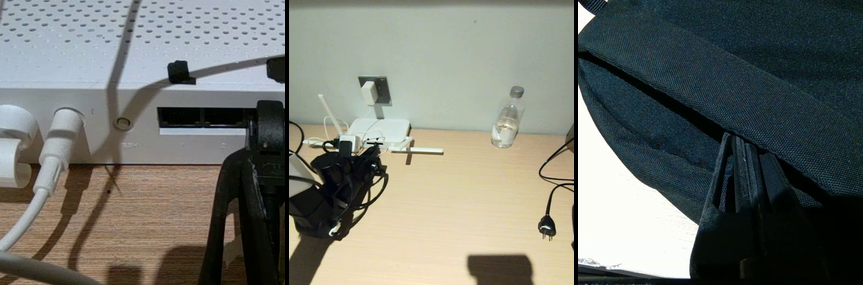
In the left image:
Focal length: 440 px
Q: Tell me the distance between the camera and the router at (219, 22). Roughly is fine.
A: approx. 16 centimeters
Q: What's the camera depth reading for the spot at (98, 243)? Roughly is fine.
A: approx. 14 centimeters
Q: At what distance from the camera does the spot at (9, 18) appear? Roughly is fine.
A: approx. 18 centimeters
